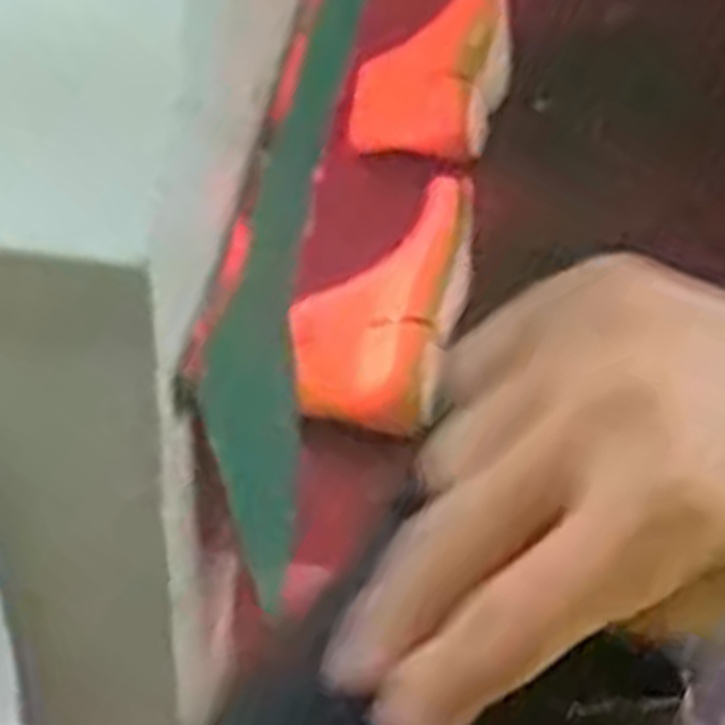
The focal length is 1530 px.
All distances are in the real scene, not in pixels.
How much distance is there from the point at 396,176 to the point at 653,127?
406mm

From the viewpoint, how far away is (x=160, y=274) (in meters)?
0.56

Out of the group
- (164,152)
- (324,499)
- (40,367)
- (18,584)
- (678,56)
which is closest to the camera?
(164,152)

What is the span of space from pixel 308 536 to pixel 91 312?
1.249 feet

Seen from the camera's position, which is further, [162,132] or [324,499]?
[324,499]

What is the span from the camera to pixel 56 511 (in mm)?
661

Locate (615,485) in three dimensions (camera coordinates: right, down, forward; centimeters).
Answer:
(4.6, 2.2, 28.1)

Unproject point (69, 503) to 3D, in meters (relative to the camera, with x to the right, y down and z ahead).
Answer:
(-0.125, 0.060, 0.658)

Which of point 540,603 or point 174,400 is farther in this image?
point 174,400

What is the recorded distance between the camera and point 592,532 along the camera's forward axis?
28.6 cm

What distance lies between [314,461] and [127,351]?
1.169 ft

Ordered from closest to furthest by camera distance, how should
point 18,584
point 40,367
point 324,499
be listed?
point 40,367
point 18,584
point 324,499

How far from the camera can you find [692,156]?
1554mm

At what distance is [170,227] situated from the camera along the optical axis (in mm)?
559

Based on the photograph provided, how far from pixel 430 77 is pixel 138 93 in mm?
704

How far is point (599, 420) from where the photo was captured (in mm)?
285

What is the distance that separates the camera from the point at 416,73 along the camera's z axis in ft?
4.04

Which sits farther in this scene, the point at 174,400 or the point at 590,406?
the point at 174,400

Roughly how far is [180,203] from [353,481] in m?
0.41

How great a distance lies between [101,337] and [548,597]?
0.33 meters

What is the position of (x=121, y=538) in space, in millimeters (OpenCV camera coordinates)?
(-105, 76, 670)

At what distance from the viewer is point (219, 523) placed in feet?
2.32

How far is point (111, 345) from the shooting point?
1.936 ft
